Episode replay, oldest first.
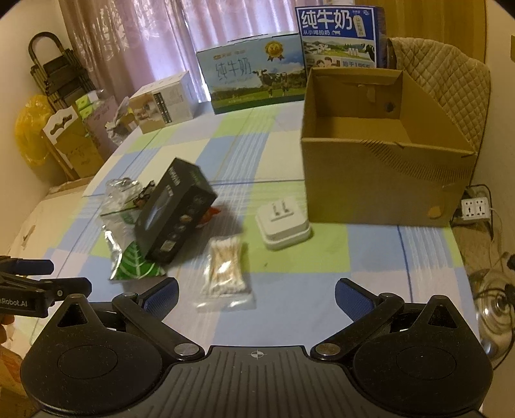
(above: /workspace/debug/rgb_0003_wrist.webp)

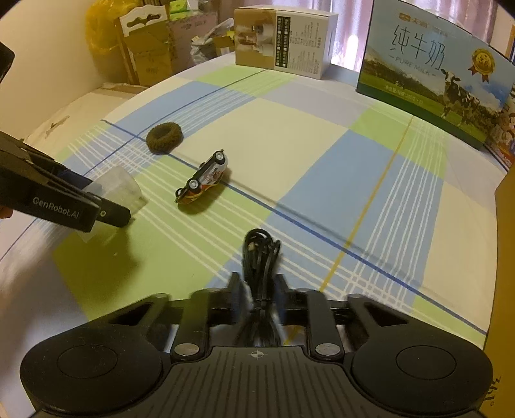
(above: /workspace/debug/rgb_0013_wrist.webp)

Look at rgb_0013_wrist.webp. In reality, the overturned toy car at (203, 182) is 1.9 centimeters wide.
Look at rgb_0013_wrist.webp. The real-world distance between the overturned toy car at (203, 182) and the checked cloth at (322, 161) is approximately 13.1 centimeters.
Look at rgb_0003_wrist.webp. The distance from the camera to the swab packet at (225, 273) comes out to 28.6 centimeters.
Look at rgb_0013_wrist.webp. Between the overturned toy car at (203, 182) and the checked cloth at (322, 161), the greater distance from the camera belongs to the checked cloth.
